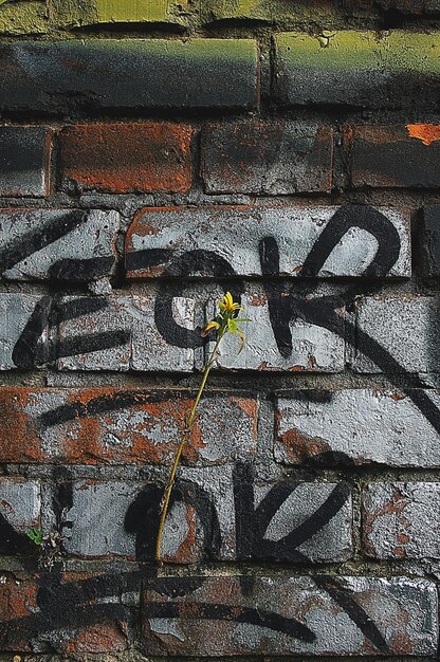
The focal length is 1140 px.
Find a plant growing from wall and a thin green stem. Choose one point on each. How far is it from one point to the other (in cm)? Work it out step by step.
Plant growing from wall: pixel (221, 330), depth ≈ 96.9 cm
Thin green stem: pixel (183, 443), depth ≈ 98.9 cm
Offset across the image ≈ 10.4 cm
Depth offset = 98.9 - 96.9 = 2.0 cm
Distance = √(offset across the image² + depth offset²) = √(10.4² + 2.0²) = 10.6 cm
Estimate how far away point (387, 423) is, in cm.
100.1
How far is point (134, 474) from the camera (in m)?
1.005
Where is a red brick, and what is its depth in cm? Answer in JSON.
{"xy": [127, 158], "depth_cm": 102.2}
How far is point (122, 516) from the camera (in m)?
1.003
